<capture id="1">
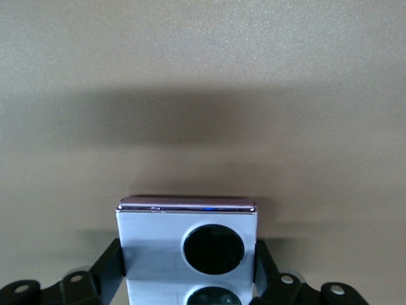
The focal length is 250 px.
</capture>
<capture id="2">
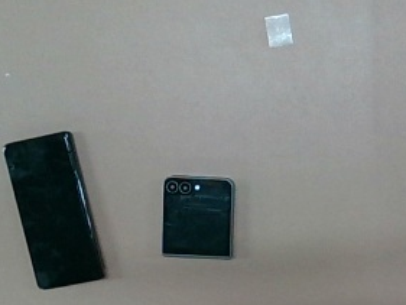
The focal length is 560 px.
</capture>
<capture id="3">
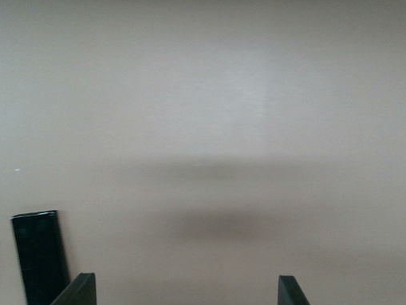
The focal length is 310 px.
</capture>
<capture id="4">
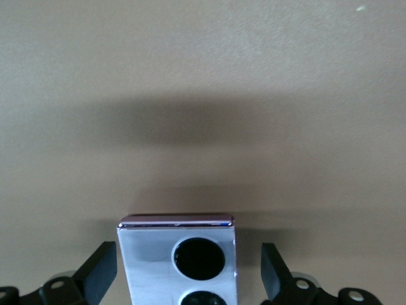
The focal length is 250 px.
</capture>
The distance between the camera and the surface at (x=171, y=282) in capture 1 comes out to 13.7 centimetres.
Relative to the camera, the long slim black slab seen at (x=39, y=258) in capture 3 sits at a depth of 47.3 centimetres.
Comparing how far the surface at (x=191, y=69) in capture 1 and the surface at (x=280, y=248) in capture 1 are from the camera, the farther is the surface at (x=280, y=248) in capture 1.
